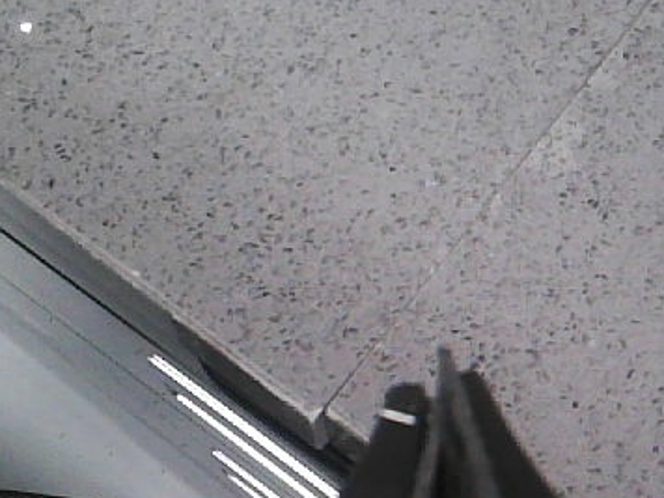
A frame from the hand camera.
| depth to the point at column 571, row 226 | 307 mm |
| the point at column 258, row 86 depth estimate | 335 mm |
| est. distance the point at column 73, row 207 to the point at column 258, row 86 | 76 mm |
